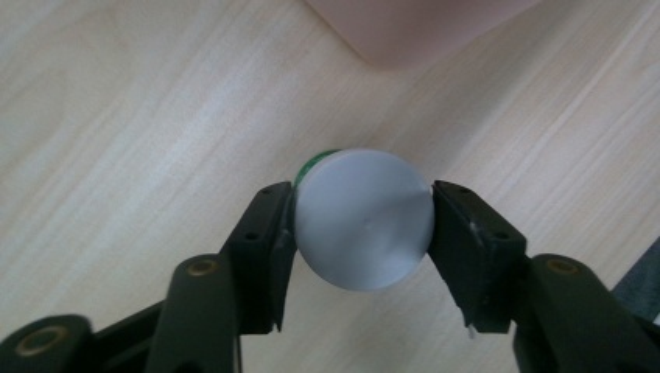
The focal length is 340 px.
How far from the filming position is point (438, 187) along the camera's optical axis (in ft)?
0.32

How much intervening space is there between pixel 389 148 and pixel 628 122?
122 mm

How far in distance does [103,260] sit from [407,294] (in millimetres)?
133

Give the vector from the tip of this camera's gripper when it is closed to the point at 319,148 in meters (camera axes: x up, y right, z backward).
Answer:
(0.024, -0.014, -0.031)

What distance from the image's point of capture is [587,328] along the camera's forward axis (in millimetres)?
52

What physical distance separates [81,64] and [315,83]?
0.09m

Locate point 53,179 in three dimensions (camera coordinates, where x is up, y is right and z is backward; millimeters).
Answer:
(3, -108, -131)

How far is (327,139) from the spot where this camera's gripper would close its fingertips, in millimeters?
43

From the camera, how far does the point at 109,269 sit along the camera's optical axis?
0.454ft

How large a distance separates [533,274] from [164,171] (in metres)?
0.13

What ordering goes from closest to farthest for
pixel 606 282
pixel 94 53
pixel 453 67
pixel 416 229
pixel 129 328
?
pixel 129 328
pixel 416 229
pixel 94 53
pixel 453 67
pixel 606 282

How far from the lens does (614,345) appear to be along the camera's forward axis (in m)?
0.05

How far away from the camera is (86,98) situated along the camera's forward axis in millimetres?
129

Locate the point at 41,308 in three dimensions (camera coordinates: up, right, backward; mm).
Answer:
(-50, -118, -136)

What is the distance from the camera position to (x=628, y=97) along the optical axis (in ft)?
0.54

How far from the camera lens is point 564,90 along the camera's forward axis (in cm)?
15.8

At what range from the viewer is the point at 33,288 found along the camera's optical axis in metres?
0.14

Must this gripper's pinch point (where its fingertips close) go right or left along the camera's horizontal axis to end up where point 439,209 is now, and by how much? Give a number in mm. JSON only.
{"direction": "right", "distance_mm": 21}

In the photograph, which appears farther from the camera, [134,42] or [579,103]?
[579,103]

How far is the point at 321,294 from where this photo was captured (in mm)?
154

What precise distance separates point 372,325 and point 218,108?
0.393 feet

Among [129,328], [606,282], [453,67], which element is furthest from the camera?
[606,282]

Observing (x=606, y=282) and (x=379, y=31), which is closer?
(x=379, y=31)

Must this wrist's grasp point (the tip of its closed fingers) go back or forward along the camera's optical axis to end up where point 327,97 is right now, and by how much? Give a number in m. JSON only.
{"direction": "forward", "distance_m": 0.029}

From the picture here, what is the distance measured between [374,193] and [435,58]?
0.08 metres

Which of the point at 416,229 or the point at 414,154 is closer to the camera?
the point at 416,229

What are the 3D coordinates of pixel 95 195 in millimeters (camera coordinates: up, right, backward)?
(-3, -93, -134)
